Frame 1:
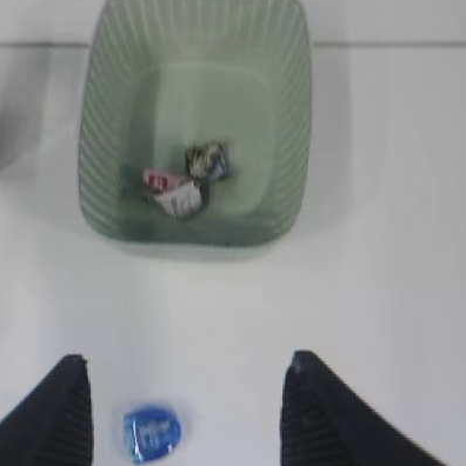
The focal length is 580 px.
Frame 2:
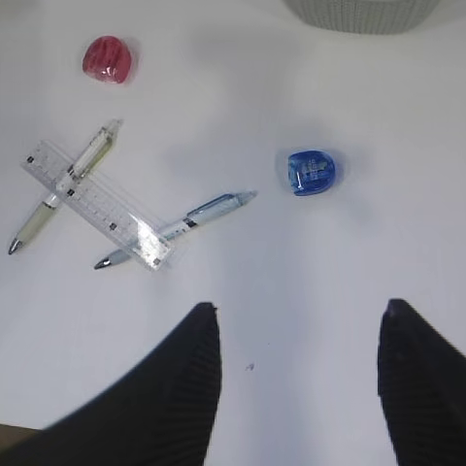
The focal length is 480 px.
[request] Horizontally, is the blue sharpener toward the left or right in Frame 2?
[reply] right
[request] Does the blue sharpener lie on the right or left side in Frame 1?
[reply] left
